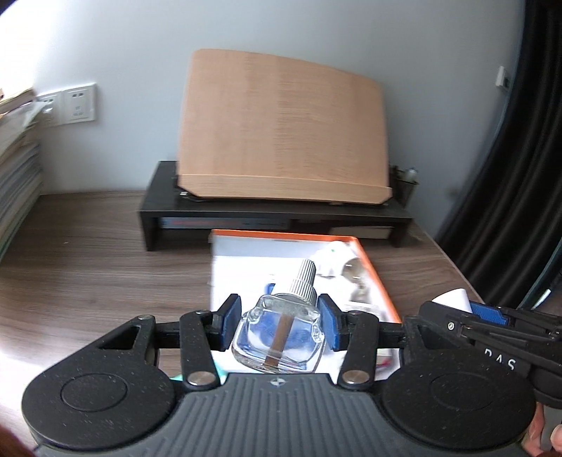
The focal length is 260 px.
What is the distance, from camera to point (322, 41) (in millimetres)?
418

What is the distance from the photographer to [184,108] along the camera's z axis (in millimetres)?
366

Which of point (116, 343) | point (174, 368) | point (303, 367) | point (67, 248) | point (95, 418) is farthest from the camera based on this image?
point (67, 248)

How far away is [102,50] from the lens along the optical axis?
32.0 cm

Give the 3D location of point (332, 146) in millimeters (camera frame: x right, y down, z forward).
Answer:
(92, -165, 441)

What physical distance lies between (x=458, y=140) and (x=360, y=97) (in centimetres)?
43.7

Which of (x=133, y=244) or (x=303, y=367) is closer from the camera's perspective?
(x=303, y=367)

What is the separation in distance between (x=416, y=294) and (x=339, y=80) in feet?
1.393

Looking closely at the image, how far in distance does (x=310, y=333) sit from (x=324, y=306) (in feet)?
0.052

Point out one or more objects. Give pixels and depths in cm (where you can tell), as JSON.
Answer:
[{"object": "orange-edged white box", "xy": [369, 266], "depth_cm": 37.2}, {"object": "clear glass bottle", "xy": [279, 339]}, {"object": "wooden desk", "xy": [87, 274], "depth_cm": 31.6}]

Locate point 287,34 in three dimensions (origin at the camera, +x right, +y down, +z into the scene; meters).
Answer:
(0.015, -0.402, 0.400)

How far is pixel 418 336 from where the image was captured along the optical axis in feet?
0.265

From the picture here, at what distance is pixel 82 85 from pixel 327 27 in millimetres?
513

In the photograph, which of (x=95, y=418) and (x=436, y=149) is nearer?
(x=95, y=418)

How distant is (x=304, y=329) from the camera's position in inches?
5.12

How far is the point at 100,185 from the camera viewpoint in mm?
490

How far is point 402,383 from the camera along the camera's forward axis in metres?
0.055

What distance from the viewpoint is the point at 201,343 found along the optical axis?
0.079 m
